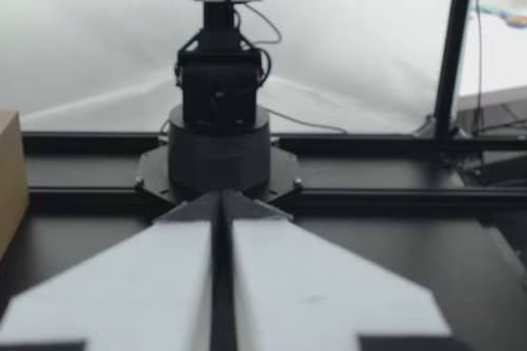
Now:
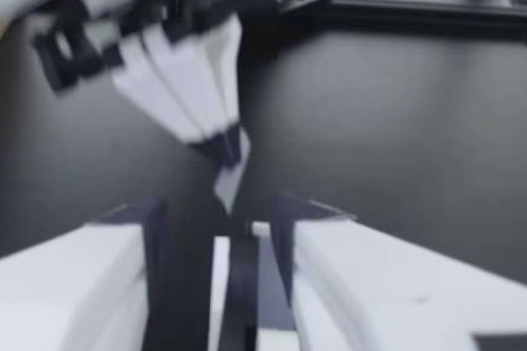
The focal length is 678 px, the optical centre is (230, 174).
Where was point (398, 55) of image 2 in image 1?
[364, 238]
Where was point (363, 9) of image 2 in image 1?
[330, 197]
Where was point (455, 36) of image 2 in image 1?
[414, 217]
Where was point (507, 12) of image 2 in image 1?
[460, 193]
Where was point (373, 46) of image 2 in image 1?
[342, 231]
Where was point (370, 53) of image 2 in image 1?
[340, 238]
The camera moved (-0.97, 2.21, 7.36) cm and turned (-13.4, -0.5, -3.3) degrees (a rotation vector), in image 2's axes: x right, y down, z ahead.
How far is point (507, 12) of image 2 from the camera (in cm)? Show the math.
In image 1: (460, 193)
Lens distortion: small
Corrected for the turn = (460, 193) rotated by (13.4, 0.5, 3.3) degrees = (474, 46)
Shift in y = 46 − 12 = 34 px
Pixels from centre = 46 − 174 = -128 px
Depth = (focal length × move down − pixels from centre × move ahead) ÷ shift = (678 × 2.21 − (-128) × 7.36) ÷ 34 = (1498.38 − (-942.08)) ÷ 34 = 2440.46 ÷ 34 = 71.8 cm
